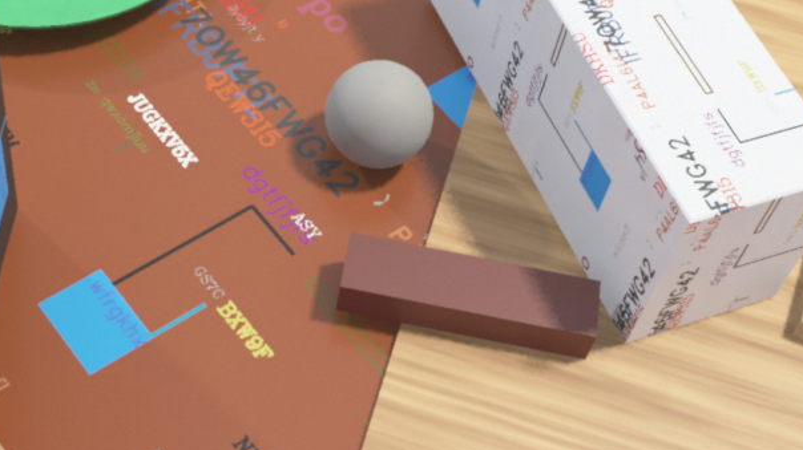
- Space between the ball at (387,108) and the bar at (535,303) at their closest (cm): 3.3
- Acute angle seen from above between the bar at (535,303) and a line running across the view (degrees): 8
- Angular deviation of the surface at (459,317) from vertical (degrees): 0
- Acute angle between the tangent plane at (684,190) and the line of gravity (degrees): 90
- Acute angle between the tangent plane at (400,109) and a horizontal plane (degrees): 36
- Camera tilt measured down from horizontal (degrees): 55
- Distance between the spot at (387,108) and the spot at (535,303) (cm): 8.6
